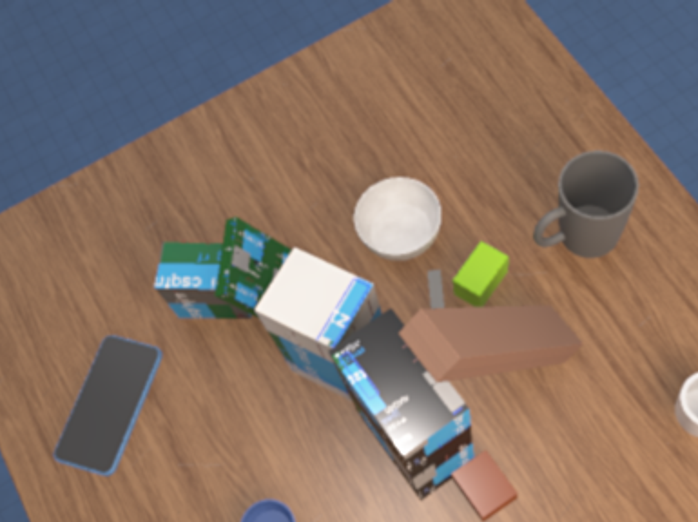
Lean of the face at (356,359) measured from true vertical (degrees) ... 90°
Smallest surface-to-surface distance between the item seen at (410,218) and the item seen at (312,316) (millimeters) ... 80mm
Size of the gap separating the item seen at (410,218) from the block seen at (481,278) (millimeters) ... 46mm
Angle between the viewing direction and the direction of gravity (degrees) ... 27°
